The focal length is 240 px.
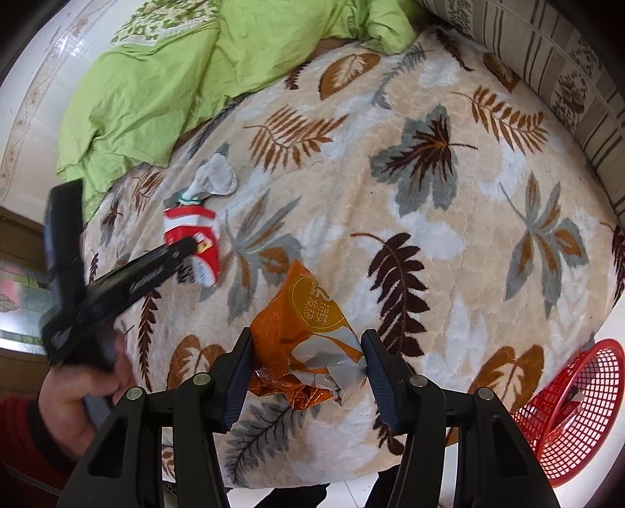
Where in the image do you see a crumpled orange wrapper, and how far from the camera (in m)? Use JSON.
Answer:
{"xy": [309, 309], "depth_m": 0.113}

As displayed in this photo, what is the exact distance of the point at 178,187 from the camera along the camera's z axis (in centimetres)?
37.8

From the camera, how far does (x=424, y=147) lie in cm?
24.2

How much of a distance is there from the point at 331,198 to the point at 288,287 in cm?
17.8

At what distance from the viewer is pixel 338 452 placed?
200mm

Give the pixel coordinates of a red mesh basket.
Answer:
[566,410]

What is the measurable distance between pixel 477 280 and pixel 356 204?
152 millimetres

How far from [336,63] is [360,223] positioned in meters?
0.366

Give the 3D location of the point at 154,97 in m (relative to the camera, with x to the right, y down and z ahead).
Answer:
(-0.313, -0.350, 0.315)

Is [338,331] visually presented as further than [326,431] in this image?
No

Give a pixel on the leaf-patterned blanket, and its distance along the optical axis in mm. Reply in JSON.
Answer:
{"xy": [430, 235], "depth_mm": 220}

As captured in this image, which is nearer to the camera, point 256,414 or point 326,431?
point 326,431

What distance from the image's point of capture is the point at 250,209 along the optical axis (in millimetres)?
306

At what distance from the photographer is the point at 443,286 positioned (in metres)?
0.203

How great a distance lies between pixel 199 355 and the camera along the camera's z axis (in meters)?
0.279

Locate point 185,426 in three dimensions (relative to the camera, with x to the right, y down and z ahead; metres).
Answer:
(-0.034, 0.044, 0.049)

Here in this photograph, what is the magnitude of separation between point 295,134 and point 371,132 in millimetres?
114

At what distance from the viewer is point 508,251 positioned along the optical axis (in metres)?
0.184

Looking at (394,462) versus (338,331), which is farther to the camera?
(394,462)

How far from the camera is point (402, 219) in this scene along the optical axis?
0.235 meters
